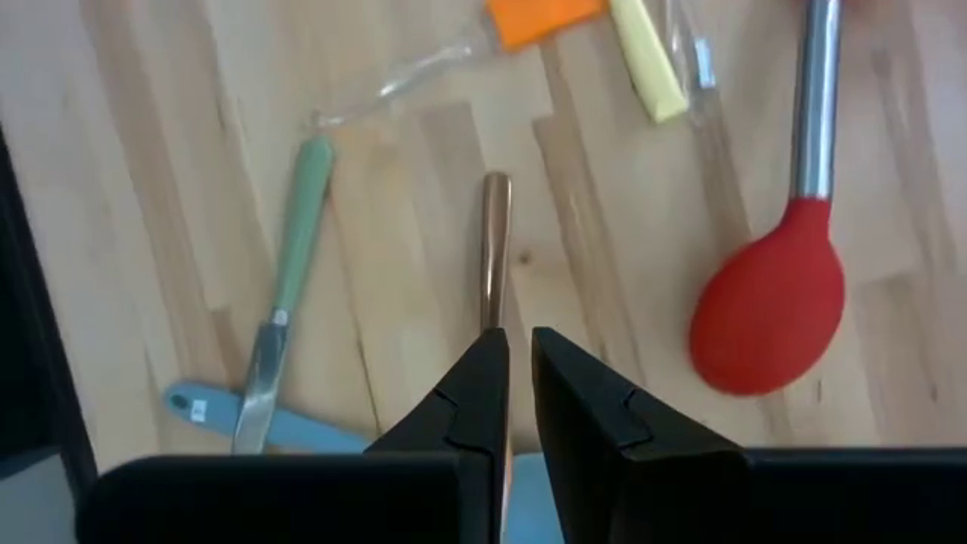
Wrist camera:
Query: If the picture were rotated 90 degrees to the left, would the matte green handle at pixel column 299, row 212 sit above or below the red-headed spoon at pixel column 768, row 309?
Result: Below
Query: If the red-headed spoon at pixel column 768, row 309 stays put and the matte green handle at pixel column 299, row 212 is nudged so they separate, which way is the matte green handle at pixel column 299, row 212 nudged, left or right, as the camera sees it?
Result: Left
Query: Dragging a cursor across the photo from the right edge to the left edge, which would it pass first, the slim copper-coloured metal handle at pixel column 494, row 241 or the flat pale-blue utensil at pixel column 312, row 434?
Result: The slim copper-coloured metal handle
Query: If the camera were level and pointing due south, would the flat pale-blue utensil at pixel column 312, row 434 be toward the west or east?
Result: East
